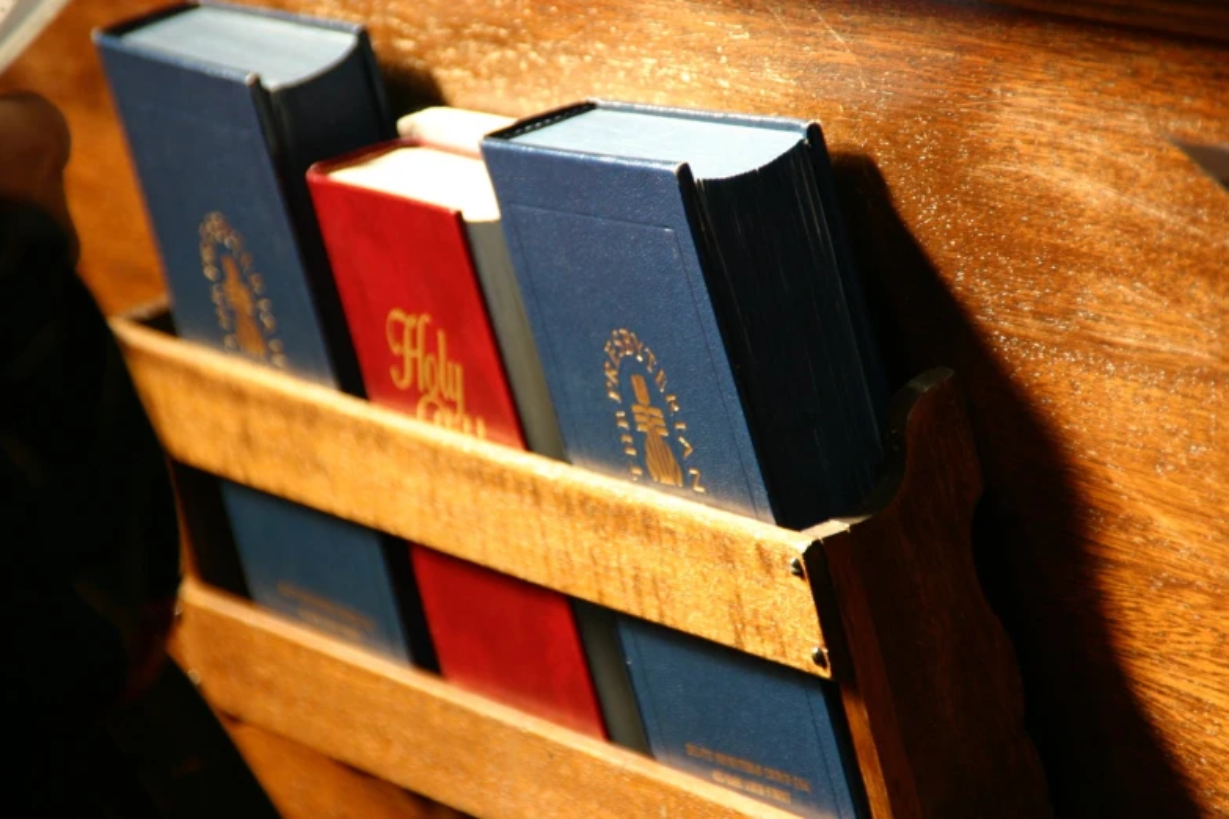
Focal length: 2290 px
Input: From the camera, how far is the red hardcover book near (x=444, y=386)?
Output: 0.755 meters
Input: What is the distance between the red hardcover book near (x=444, y=386) and the surface at (x=744, y=322), measured point to point?
Output: 0.139 meters
Input: Based on this photo, what's the distance between the surface at (x=1039, y=145) and the wooden slat near (x=484, y=501)?
Output: 0.212 meters
Input: Compute the norm of the vector from the surface at (x=479, y=535) to the surface at (x=812, y=402).
Output: 0.137 meters
Input: The wooden slat near (x=484, y=501) closer than 1 meter to the lens?
Output: Yep
Input: Is the separation between the surface at (x=744, y=322) and the camera under 0.9 meters?
Output: Yep
Input: i need the depth for the surface at (x=479, y=535)
Output: 0.747 meters
Input: Is distance camera to the surface at (x=812, y=402) smaller than 1 meter?
Output: Yep
